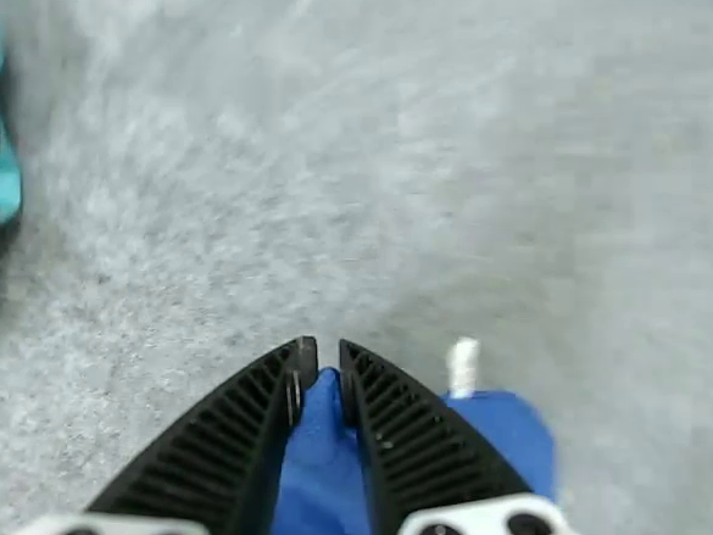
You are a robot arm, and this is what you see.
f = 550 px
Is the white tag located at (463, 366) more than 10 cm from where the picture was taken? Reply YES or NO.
YES

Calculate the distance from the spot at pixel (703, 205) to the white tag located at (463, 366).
13.1 cm

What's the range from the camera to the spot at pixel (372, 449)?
9.6 cm

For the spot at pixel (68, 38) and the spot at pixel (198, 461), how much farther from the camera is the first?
8.5 cm

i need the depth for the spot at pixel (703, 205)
25.3 cm

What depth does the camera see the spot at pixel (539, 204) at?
23.2 cm

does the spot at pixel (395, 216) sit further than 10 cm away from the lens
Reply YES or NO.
YES

